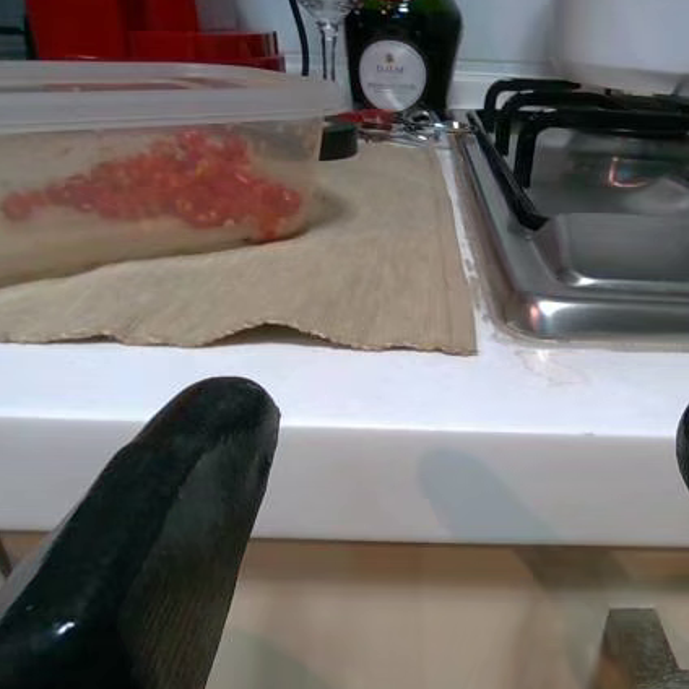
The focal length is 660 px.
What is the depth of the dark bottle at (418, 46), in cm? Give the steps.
Physical span ≈ 9.3 cm
Edges: (346, 46), (457, 46)
Apparent span = 457 - 346 = 111 px
Distance = focal length × physical span / apparent span = 660 × 9.3 / 111 = 55.3 cm
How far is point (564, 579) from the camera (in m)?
0.196
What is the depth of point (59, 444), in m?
0.158
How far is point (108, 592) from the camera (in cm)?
5.7
